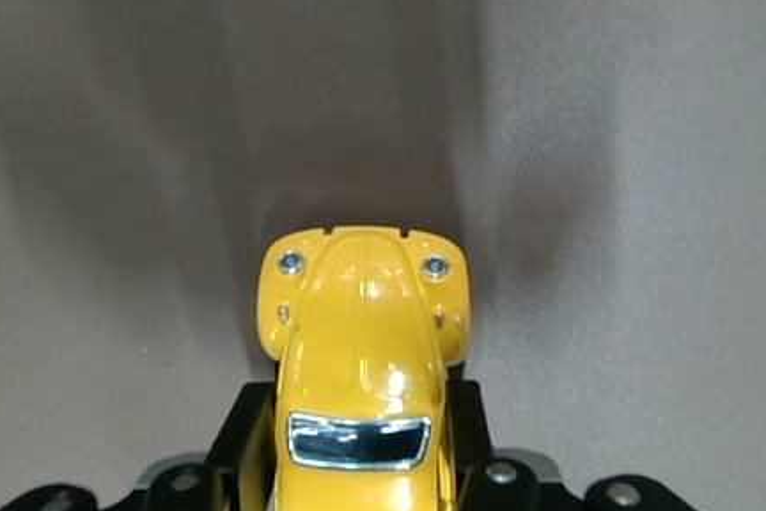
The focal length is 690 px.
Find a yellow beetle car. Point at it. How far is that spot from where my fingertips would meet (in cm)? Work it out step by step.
Where the fingertips would meet: pixel (361, 414), depth ≈ 16.4 cm
Yellow beetle car: pixel (360, 304), depth ≈ 14.2 cm
Forward = object depth - fingertip depth = 14.2 - 16.4 = -2.2 cm
Right of the fingertips ≈ 0.1 cm
Down from the fingertips ≈ -3.1 cm
Straight-line distance = √(forward² + right² + down²) = √((-2.2)² + 0.1² + (-3.1)²) = 3.8 cm
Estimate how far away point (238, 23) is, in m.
0.144
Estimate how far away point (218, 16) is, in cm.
14.3
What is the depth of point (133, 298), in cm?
16.2
